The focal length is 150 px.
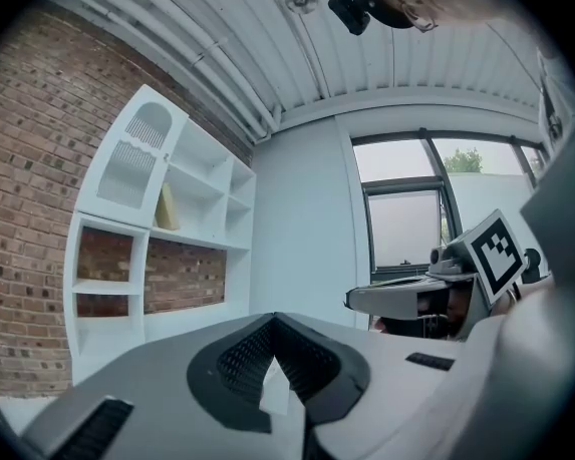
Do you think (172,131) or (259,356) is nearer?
(259,356)

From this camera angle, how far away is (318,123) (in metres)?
1.51

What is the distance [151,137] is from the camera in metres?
0.46

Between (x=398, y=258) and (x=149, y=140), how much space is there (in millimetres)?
1945

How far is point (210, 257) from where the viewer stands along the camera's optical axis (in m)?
1.11

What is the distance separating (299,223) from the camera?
1302 millimetres

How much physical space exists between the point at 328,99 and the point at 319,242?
156.6cm

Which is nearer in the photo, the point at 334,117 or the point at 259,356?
the point at 259,356

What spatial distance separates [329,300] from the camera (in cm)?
106.4

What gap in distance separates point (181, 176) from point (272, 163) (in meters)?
1.10

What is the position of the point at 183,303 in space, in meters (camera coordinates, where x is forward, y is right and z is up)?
(0.829, -0.705, -0.499)

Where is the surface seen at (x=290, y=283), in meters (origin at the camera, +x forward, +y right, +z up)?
(1.201, 0.028, -0.437)

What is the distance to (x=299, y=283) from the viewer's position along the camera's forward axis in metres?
1.18

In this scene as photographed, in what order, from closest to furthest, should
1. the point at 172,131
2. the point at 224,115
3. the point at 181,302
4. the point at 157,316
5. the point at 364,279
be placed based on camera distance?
1. the point at 172,131
2. the point at 157,316
3. the point at 181,302
4. the point at 364,279
5. the point at 224,115

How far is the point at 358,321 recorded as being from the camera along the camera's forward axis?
0.95 metres

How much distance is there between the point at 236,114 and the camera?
126.0 centimetres

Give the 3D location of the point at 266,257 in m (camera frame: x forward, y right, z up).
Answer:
(1.335, -0.188, -0.244)

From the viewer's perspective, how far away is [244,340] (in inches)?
2.55

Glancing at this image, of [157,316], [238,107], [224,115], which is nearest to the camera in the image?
[157,316]

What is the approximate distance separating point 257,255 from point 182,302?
742mm

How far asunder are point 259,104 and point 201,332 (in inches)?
63.47

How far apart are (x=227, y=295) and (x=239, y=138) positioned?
1661 mm

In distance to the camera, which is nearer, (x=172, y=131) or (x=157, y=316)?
(x=172, y=131)
